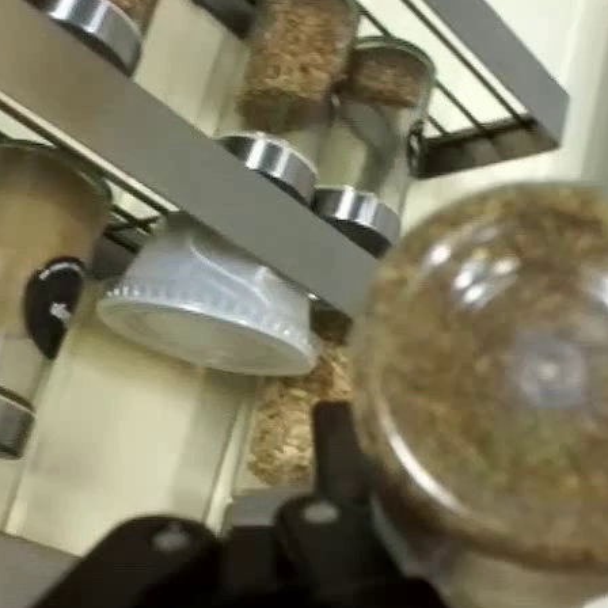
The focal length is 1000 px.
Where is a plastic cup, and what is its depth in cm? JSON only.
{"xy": [211, 307], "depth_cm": 29.4}
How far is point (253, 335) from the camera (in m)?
0.30
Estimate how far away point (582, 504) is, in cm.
10.4
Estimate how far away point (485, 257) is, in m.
0.12
